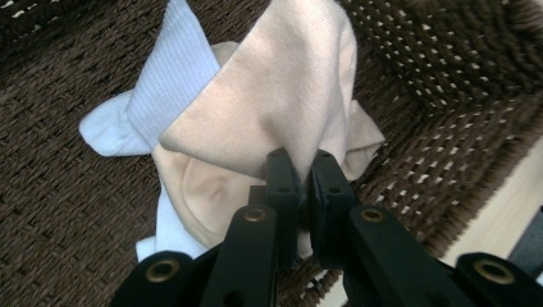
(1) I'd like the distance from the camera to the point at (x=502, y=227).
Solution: Somewhere near 29.1 cm.
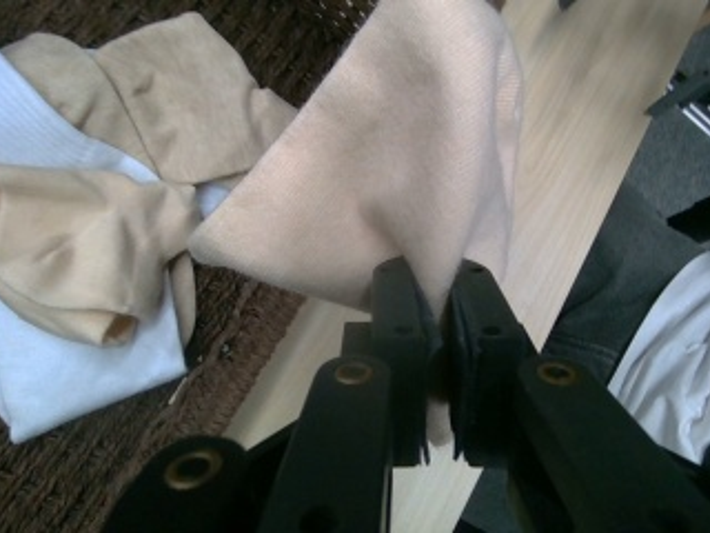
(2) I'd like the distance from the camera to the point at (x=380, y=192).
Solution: Somewhere near 10.3 cm.
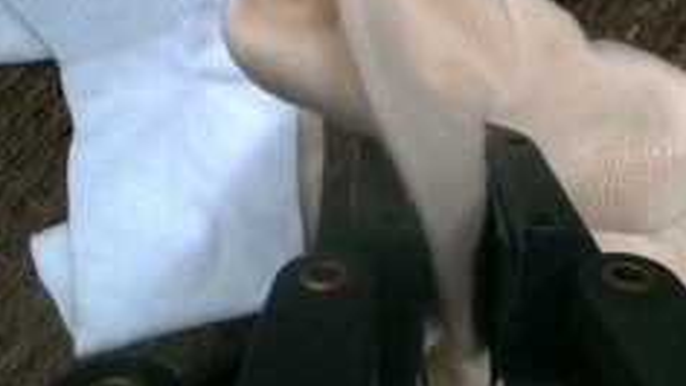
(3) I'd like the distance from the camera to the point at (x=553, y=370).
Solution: Somewhere near 8.2 cm.
